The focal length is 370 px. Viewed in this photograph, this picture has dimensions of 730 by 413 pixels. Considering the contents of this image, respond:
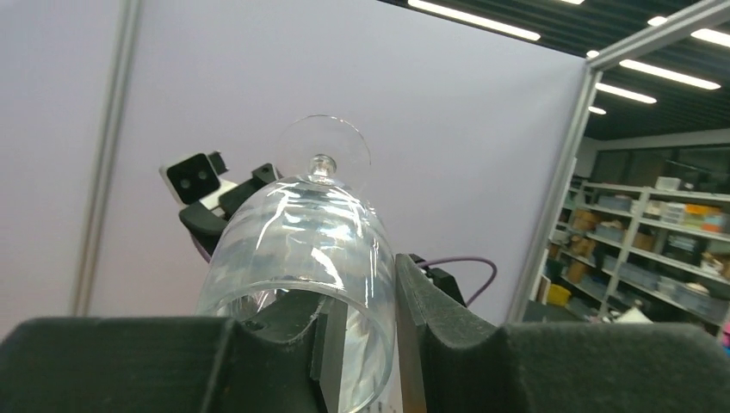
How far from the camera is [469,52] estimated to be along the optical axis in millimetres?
817

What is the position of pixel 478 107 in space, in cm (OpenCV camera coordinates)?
(23.9, -23.0, 83.2)

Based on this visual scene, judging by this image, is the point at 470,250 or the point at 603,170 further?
the point at 603,170

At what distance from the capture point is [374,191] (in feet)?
2.82

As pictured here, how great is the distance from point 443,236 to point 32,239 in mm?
875

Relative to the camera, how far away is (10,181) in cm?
73.7

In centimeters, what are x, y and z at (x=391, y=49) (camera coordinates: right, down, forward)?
(4.3, -35.5, 81.8)

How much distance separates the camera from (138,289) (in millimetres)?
900

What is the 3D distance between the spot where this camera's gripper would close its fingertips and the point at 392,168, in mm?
715

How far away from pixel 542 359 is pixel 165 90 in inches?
38.62

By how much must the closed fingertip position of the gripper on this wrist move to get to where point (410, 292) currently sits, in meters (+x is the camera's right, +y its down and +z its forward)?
(0.011, 0.003, -0.052)

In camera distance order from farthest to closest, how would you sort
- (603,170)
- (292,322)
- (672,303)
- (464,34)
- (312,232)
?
(603,170)
(672,303)
(464,34)
(312,232)
(292,322)

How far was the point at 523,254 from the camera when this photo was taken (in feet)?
2.87

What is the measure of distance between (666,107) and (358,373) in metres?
5.13

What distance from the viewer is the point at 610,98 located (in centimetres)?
422.0

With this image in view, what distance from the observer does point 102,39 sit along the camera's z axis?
2.541 feet

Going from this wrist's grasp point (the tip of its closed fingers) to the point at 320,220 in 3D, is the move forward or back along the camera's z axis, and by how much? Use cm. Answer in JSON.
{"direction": "back", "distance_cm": 2.1}

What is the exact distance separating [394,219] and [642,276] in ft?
14.49

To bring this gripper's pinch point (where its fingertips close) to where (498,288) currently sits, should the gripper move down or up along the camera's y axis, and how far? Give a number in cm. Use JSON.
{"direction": "down", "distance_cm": 16.9}

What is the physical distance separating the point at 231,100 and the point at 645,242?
4.90 meters

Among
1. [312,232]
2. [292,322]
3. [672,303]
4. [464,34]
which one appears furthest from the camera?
[672,303]

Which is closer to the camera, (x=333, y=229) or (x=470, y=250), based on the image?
(x=333, y=229)

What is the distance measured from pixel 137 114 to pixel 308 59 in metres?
0.41

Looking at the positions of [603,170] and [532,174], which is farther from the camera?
[603,170]

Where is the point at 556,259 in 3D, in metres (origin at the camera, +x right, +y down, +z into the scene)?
(2.755, 0.730, 5.510)

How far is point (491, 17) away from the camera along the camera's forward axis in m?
3.04

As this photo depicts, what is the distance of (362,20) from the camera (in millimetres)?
811
